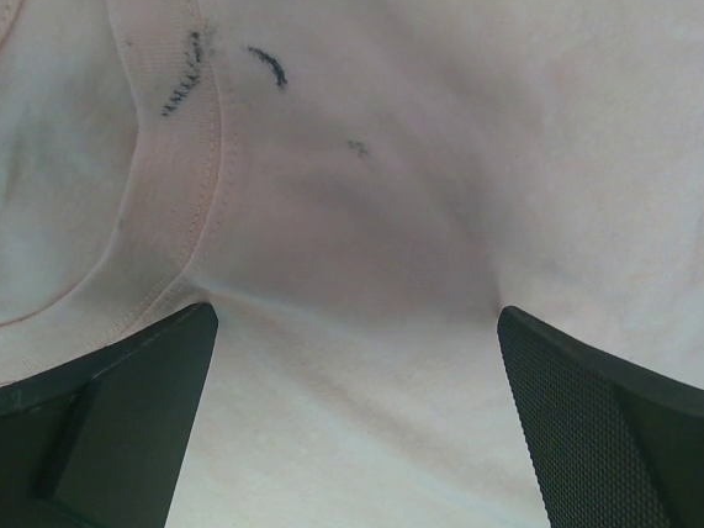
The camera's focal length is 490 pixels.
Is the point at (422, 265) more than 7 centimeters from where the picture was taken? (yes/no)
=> yes
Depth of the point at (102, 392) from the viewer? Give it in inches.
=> around 3.4 inches
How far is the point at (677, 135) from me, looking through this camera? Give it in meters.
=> around 0.133 meters
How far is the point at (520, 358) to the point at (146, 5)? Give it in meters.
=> around 0.129 meters
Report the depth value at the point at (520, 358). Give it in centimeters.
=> around 12.8 centimeters
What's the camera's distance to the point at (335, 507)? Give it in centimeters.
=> around 20.1 centimeters
